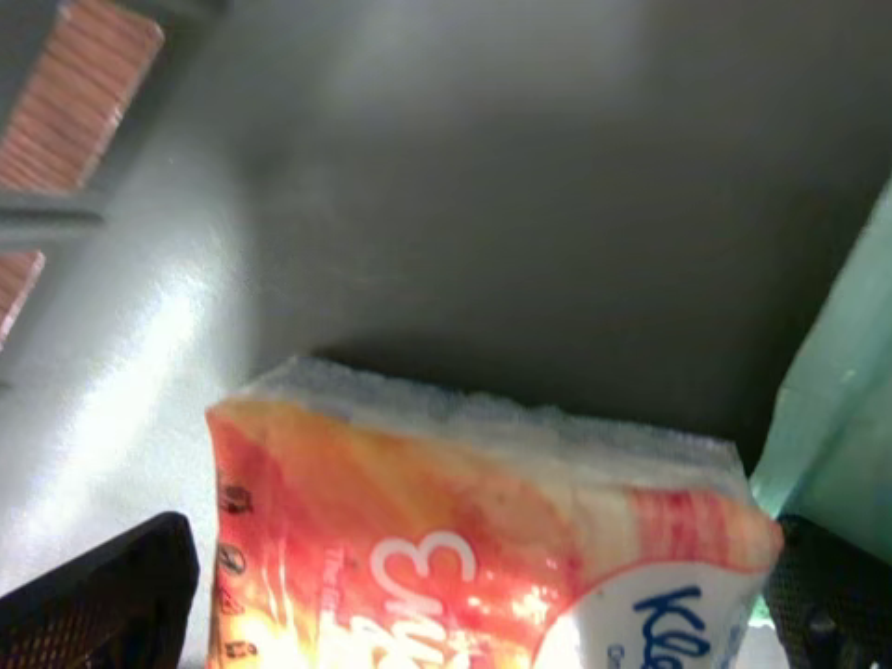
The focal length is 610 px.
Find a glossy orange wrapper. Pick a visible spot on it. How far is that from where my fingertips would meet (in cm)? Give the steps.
Where the fingertips would meet: pixel (470, 548), depth ≈ 9.5 cm
Glossy orange wrapper: pixel (461, 530), depth ≈ 7.3 cm
Ahead = object depth − fingertip depth = 7.3 − 9.5 = -2.2 cm
Right of the fingertips ≈ -0.1 cm
Down from the fingertips ≈ -1.0 cm
Distance = √(ahead² + right² + down²) = √((-2.2)² + (-0.1)² + (-1.0)²) = 2.4 cm
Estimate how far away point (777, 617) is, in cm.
9.2
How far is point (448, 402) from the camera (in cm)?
9.2
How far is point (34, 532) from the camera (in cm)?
12.2
